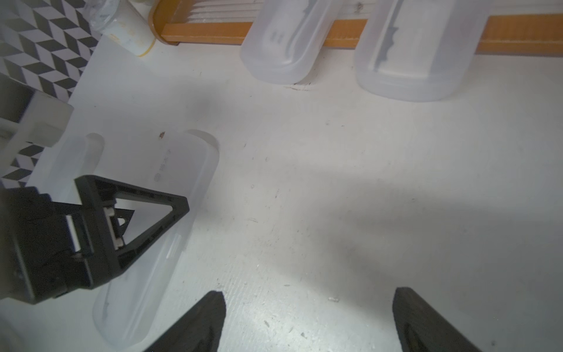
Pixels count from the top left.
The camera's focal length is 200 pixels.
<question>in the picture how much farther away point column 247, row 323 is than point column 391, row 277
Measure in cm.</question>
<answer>2.6 cm</answer>
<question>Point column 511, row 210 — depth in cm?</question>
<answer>12.7 cm</answer>
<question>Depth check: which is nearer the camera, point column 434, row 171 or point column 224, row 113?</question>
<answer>point column 434, row 171</answer>
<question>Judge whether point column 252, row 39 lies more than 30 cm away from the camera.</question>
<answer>nope</answer>
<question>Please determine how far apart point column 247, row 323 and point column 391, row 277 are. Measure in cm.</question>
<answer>12.0 cm</answer>
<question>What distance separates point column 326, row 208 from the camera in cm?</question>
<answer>16.8 cm</answer>
